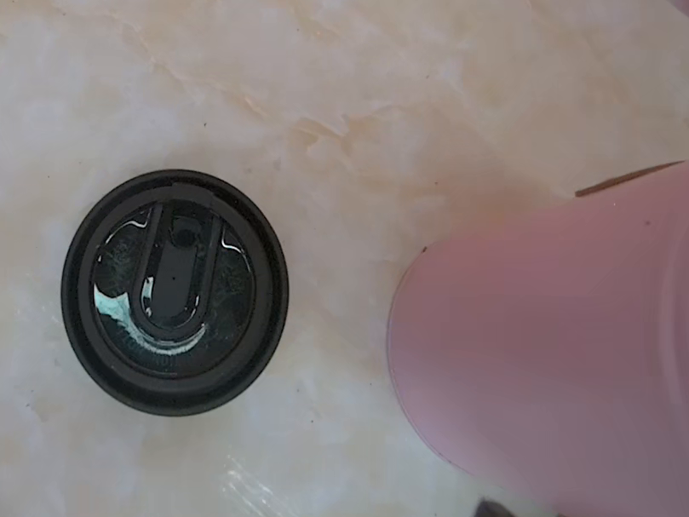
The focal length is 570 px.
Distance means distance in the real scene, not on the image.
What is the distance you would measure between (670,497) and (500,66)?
0.696 ft

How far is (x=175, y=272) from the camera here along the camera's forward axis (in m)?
0.214

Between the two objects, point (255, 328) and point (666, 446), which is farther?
point (255, 328)

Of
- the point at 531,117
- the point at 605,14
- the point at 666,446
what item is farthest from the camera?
the point at 605,14

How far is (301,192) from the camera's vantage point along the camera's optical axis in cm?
27.4

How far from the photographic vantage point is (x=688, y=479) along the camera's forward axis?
6.47 inches

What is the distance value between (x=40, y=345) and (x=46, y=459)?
1.71 inches

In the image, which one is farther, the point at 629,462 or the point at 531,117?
the point at 531,117

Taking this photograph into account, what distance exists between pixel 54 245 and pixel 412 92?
18.8 centimetres

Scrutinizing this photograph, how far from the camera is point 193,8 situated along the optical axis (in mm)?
264

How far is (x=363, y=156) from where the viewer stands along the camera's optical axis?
0.947 feet

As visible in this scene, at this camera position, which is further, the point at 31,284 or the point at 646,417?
the point at 31,284

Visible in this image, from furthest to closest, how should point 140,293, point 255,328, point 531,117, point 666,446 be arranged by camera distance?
point 531,117, point 255,328, point 140,293, point 666,446

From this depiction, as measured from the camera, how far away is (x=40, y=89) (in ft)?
0.759

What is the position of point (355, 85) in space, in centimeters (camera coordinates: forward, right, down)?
(29.2, 0.3, -8.1)

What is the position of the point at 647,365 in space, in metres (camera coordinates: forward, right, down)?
(0.166, 0.068, 0.023)

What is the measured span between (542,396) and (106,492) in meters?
0.164

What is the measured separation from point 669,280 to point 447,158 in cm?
15.4

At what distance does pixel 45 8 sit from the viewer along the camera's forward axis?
236mm

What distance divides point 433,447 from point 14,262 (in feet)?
0.654

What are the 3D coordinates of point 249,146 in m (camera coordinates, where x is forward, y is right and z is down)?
(0.267, -0.045, -0.050)

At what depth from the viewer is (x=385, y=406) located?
0.910 feet

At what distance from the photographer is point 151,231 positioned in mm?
213
